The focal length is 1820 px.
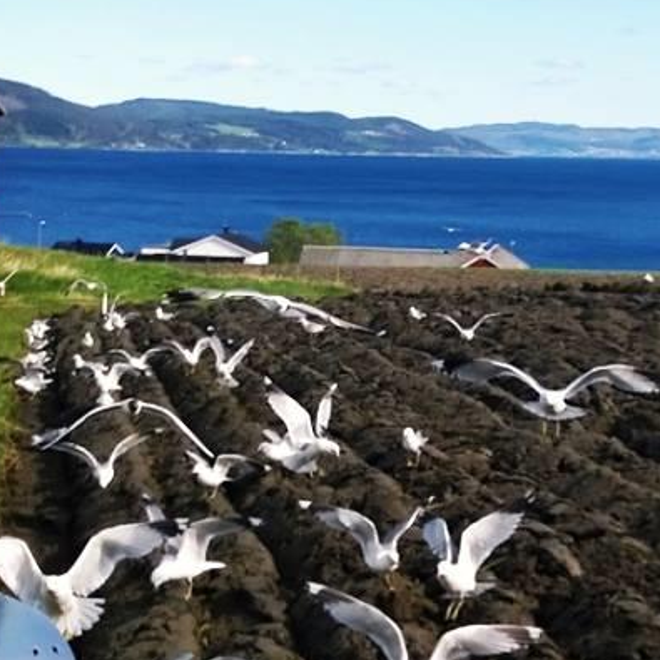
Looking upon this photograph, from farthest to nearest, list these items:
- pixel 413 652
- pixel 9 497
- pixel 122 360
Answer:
pixel 122 360 > pixel 9 497 > pixel 413 652

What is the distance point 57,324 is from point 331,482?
11.0 metres

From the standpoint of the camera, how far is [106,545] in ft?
22.3

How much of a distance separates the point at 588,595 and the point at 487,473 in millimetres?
3036

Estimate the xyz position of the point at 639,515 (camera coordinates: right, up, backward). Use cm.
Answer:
(159, -96, -931)

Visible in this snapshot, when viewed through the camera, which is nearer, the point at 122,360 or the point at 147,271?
the point at 122,360

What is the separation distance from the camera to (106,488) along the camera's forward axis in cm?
1137

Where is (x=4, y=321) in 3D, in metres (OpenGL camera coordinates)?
(-3.81, 0.09, -21.95)

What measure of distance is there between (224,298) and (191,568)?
616 inches

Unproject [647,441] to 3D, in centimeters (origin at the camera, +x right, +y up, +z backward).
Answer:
(203, -72, -1153)

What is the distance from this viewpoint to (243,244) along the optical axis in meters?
46.2

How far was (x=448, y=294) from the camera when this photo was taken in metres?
22.9

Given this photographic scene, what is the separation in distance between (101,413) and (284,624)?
6.66 m

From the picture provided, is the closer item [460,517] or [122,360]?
[460,517]

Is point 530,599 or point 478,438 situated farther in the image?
point 478,438

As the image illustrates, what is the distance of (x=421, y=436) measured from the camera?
37.7ft

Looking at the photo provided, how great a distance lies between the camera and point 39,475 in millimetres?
12760

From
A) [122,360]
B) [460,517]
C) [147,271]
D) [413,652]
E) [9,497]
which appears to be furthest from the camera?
[147,271]

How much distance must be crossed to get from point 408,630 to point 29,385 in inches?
320

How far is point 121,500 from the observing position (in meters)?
10.9

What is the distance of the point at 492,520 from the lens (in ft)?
24.0

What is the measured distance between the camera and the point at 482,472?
35.5 ft

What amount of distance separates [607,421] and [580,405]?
416 millimetres
